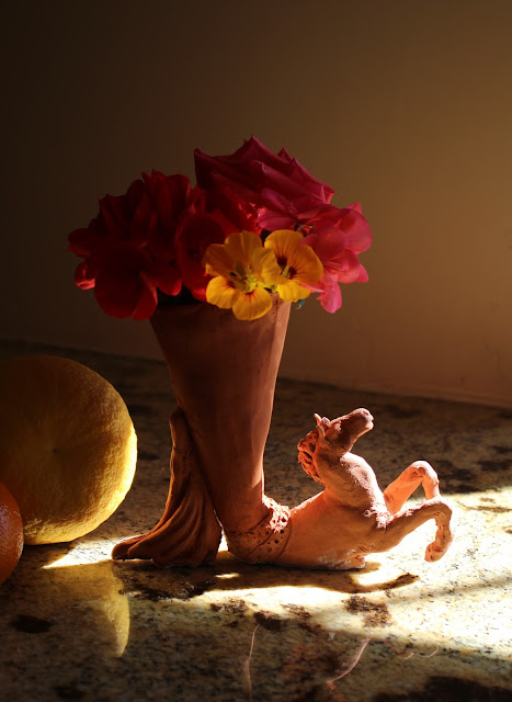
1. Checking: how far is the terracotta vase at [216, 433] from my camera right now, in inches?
Approximately 31.2 inches.
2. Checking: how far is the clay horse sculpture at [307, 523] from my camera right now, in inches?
Approximately 32.2 inches.
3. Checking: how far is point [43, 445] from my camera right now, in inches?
Approximately 32.5 inches.
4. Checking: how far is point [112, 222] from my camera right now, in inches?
Approximately 30.1 inches.
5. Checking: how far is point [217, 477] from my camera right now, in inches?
Approximately 31.8 inches.
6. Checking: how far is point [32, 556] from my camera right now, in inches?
Approximately 33.6 inches.
